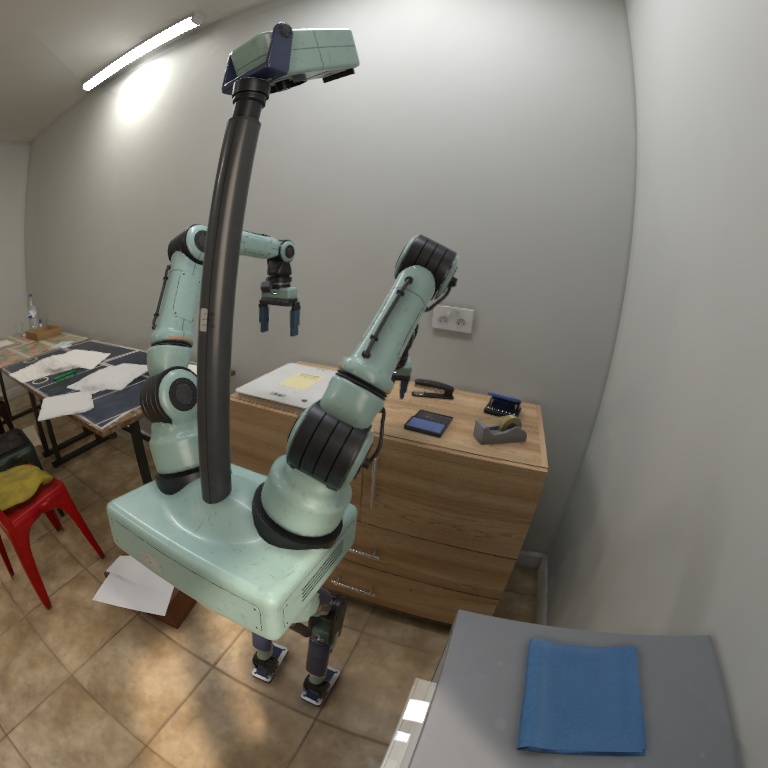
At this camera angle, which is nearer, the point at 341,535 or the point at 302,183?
the point at 341,535

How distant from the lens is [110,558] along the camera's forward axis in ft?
4.197

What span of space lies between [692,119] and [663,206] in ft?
0.911

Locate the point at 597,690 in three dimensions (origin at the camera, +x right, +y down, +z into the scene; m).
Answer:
(0.238, 0.341, 0.272)

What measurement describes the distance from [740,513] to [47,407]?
1984 mm

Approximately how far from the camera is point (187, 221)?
1582mm

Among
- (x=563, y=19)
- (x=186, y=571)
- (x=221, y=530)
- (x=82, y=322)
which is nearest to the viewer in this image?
(x=186, y=571)

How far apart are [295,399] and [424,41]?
1419mm

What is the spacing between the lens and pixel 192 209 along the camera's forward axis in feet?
5.093

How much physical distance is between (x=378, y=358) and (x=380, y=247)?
36.88 inches

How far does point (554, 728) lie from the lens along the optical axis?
0.782 ft

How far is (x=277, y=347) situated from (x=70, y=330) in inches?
85.46

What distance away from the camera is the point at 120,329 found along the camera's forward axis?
6.561 ft

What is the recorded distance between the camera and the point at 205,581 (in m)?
0.440

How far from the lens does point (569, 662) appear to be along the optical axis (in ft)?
1.037

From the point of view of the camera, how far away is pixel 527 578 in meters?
1.466

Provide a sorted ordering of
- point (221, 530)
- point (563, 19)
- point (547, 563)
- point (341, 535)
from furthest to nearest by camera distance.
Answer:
point (547, 563) > point (563, 19) > point (341, 535) > point (221, 530)

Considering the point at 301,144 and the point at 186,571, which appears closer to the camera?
the point at 186,571

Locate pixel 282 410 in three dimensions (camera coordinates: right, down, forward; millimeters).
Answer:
(-310, 81, 1121)

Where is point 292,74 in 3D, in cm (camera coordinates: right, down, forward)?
(-13.8, -46.5, 42.1)

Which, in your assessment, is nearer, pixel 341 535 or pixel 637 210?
pixel 341 535

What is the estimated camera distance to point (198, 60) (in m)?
1.282

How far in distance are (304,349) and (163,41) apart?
1.964 meters
